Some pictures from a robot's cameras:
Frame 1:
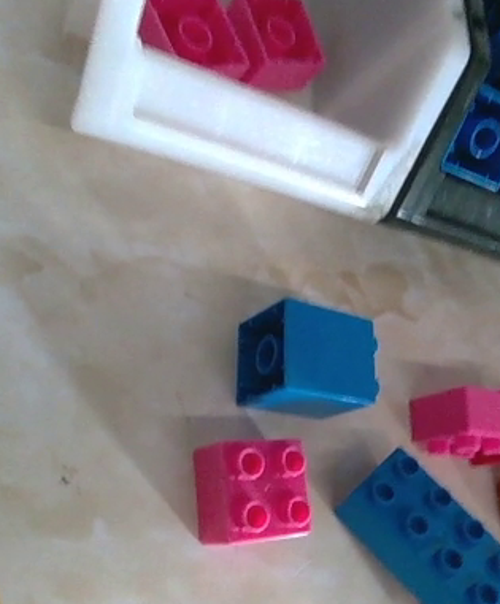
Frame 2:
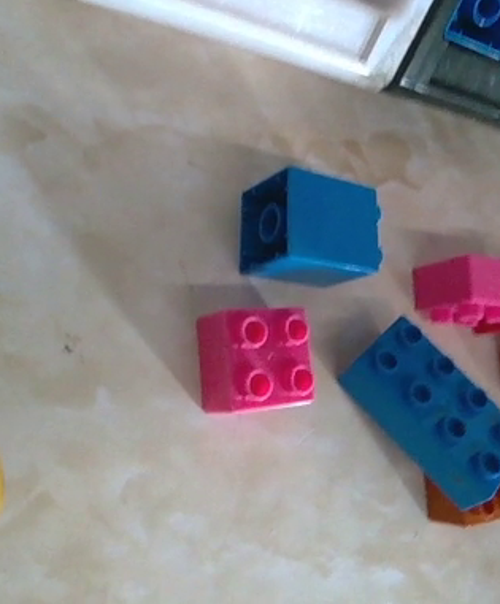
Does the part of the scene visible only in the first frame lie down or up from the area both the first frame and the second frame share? up
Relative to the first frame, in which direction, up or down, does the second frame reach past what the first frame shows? down
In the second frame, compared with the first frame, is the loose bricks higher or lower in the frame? higher
